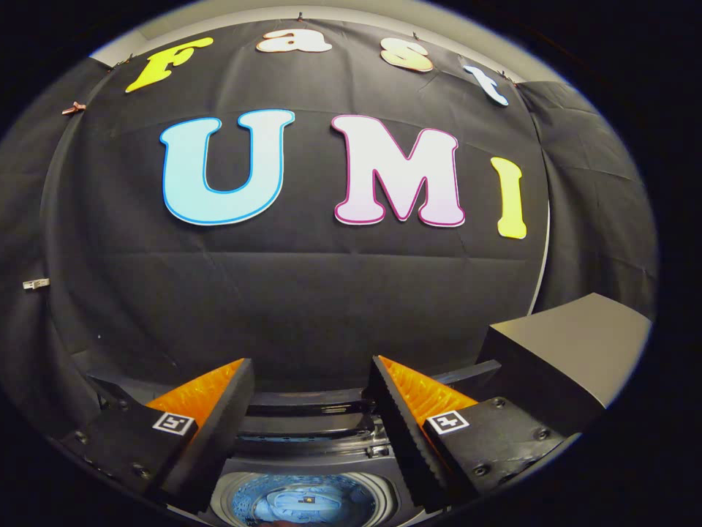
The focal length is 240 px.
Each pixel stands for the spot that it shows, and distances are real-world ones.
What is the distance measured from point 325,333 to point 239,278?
24.7 centimetres

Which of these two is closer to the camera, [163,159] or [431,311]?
[163,159]

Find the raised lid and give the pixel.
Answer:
(306, 401)

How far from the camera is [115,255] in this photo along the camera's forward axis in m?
0.37

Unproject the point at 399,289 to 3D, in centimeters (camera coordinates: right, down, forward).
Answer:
(12.0, 7.1, 57.6)

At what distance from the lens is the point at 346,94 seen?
46.0 cm

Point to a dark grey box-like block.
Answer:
(572,351)

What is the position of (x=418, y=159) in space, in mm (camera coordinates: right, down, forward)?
(178, -298, 534)

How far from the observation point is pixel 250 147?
17.00 inches

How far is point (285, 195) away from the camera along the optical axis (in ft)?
1.55

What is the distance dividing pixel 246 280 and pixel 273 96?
517mm

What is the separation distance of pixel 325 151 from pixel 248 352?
22.37 inches

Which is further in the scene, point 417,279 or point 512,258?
point 512,258

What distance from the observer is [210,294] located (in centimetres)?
45.7

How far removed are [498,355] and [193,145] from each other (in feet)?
2.28

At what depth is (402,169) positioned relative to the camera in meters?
0.53

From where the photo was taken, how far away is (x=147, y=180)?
0.37 m

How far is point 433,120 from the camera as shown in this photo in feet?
1.73

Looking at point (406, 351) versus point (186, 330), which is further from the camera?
point (406, 351)
